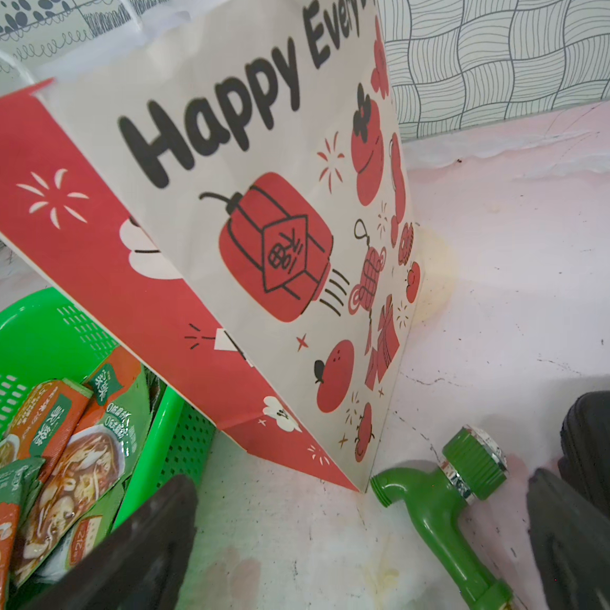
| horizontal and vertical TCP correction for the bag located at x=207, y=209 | left: 4.8 cm, up: 5.9 cm |
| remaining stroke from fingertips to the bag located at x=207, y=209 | 4.7 cm |
